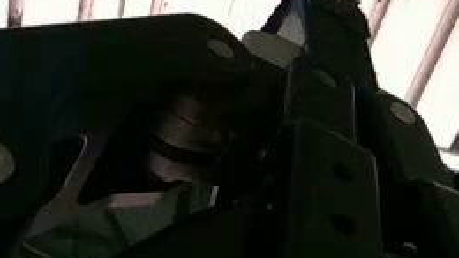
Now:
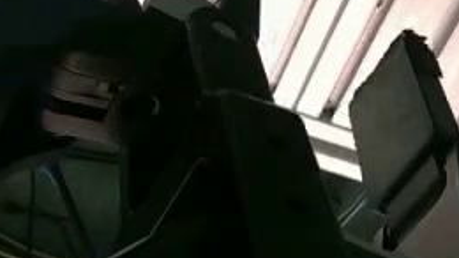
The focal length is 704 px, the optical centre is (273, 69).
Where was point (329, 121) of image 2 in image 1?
hidden
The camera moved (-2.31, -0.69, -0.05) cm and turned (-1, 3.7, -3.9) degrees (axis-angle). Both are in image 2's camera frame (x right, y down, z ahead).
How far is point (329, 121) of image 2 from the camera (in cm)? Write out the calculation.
Match in image 1: hidden, so can't triangulate
Estimated depth ≈ 43.8 cm
